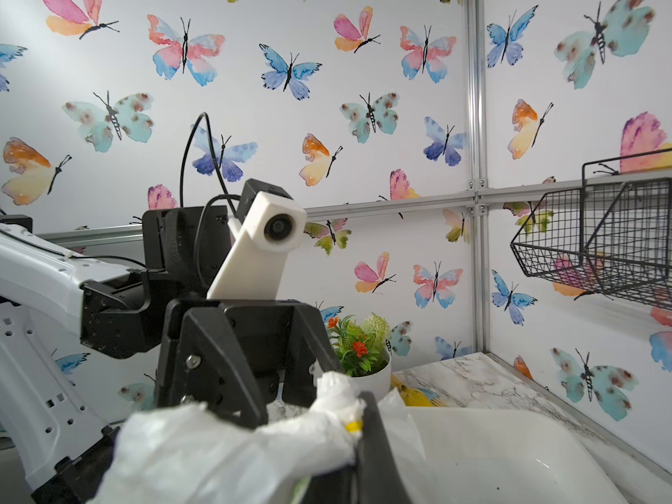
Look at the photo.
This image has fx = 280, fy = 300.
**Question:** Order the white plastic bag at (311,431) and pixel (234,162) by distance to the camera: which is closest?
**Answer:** The white plastic bag at (311,431)

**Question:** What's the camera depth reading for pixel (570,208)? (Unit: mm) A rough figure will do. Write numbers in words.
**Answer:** Five hundred two millimetres

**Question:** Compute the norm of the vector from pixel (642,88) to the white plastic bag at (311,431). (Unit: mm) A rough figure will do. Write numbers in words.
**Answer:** Six hundred seven millimetres

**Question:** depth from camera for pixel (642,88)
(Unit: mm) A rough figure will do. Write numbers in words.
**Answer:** Three hundred eighty-eight millimetres

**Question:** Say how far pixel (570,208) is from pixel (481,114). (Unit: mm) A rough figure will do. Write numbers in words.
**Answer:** Three hundred fourteen millimetres

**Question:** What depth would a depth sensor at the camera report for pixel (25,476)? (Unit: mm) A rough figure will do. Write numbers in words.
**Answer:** Two hundred ninety-seven millimetres

